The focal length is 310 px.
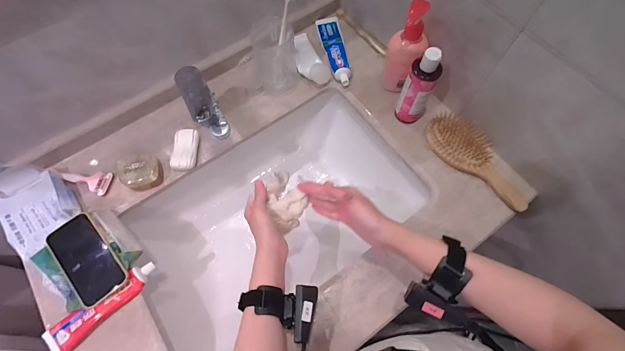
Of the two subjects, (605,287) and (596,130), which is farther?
(605,287)

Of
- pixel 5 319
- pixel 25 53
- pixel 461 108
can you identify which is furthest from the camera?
pixel 5 319

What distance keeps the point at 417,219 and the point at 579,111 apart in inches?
10.96

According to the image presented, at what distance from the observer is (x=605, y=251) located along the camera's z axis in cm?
50.4

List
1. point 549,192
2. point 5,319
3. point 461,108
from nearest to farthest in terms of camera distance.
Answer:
1. point 549,192
2. point 461,108
3. point 5,319

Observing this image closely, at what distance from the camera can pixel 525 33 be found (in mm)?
431

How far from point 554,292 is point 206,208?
2.045 ft

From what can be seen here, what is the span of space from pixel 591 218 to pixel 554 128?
15.7cm

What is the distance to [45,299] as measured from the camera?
1.668 ft

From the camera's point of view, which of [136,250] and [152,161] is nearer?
[136,250]

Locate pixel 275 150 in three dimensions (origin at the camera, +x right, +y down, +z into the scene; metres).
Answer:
(-0.092, -0.063, 0.776)

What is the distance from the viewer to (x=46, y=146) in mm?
574

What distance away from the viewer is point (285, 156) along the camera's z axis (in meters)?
0.785

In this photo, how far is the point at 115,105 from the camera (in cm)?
61.1

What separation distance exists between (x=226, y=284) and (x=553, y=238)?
26.47 inches

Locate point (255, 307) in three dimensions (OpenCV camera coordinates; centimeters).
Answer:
(-6.9, 16.0, 37.8)

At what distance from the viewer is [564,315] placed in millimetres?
292

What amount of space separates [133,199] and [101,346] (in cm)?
24.0

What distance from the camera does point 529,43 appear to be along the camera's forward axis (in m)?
0.435

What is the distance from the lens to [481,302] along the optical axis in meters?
0.349

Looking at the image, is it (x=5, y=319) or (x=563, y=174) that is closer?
(x=563, y=174)

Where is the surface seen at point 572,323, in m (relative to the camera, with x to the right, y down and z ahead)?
(0.239, 0.136, 0.287)

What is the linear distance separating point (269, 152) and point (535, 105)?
0.539m
